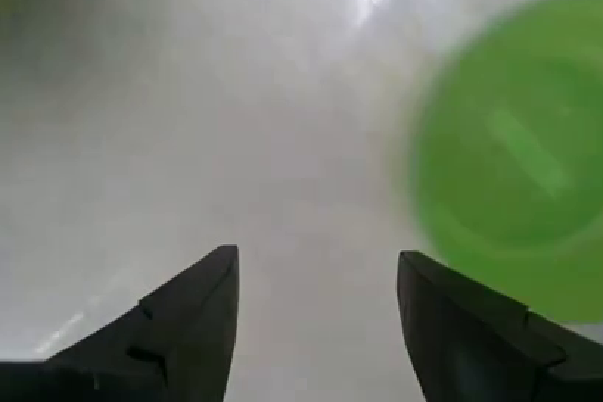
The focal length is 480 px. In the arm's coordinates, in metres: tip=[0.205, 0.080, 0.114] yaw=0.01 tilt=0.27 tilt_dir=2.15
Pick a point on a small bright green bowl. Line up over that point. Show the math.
Small bright green bowl: at (559, 153)
Spot straight below the gripper: (332, 198)
Gap right in the picture ≈ 0.093 m
Gap up in the picture ≈ 0.020 m
Picture right, in the arm's axes = (cos(yaw), sin(yaw)) = (cos(0.01), sin(0.01)) = (1.000, 0.010)
Picture up, in the arm's axes = (-sin(yaw), cos(yaw)) = (-0.010, 1.000)
Move = gap right × picture right + gap up × picture up = 0.093 × (1.000, 0.010) + 0.020 × (-0.010, 1.000) = (0.093, 0.021) m
Target = tip + move = (0.205, 0.080) + (0.093, 0.021) = (0.298, 0.101) m
Distance to move = √(0.093² + 0.021²) = 0.095 m
Already lined up (within 0.02 m)? 0.095 ≥ 0.02, so no
